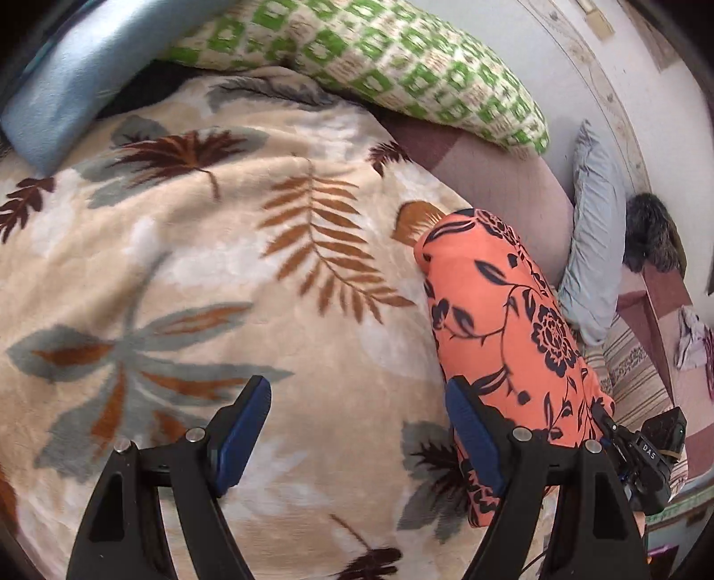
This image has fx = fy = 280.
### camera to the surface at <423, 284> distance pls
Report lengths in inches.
approximately 11.2 inches

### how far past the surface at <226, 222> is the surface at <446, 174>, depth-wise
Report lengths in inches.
approximately 9.7 inches

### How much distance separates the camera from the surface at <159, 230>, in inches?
approximately 5.3 inches

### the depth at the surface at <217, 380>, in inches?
approximately 5.2 inches

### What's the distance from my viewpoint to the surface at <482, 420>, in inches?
approximately 3.1 inches

